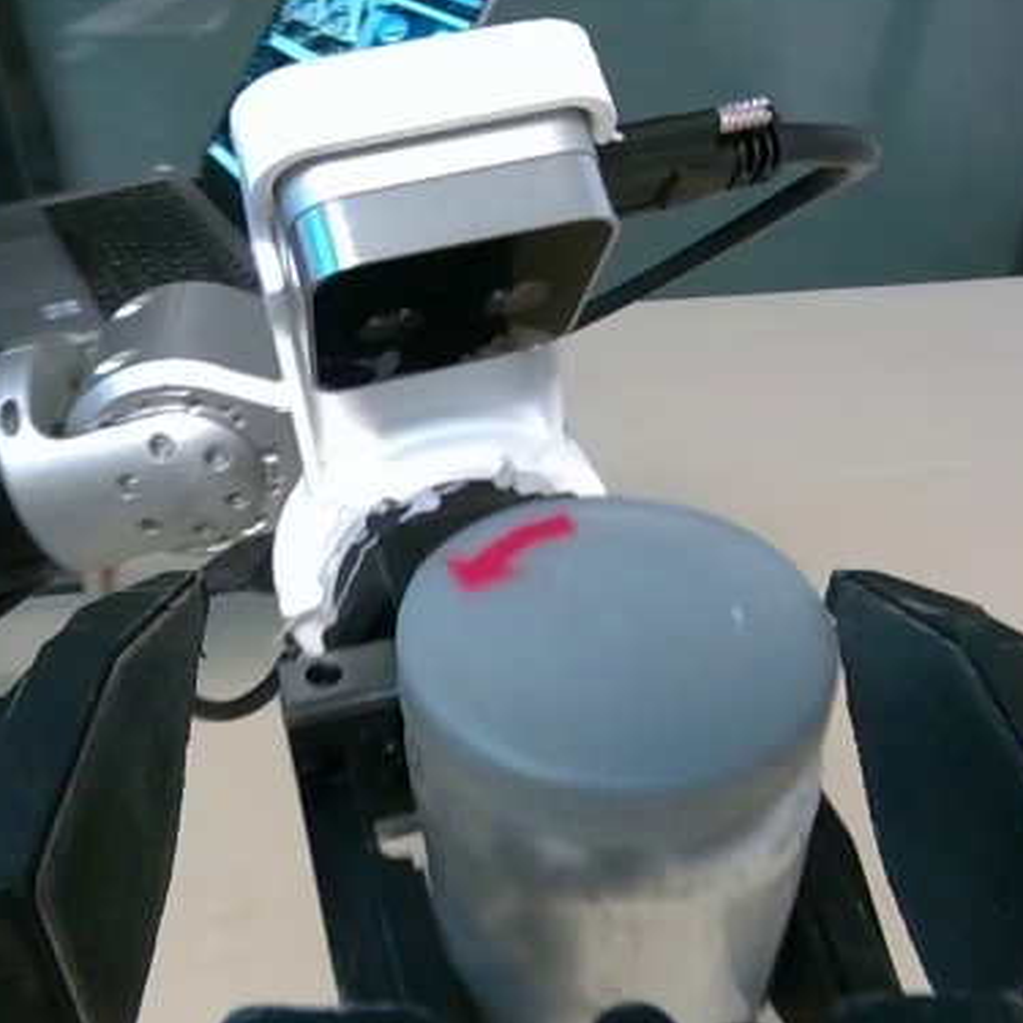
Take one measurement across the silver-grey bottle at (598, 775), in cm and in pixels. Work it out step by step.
Real size: about 4.4 cm
Opposite edges: (416, 795), (823, 752)
Size in pixels = sqrt((823 - 416)^2 + (795 - 752)^2) = 409 px
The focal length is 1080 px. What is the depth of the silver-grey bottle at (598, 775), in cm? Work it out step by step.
Depth = focal length * real size / size in pixels = 1080 * 4.4 / 409 = 11.6 cm
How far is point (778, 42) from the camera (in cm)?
126.6
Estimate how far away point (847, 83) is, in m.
1.31
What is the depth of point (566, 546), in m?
0.13
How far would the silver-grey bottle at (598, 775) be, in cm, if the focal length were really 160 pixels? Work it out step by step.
Depth = focal length * real size / size in pixels = 160 * 4.4 / 409 = 1.7 cm
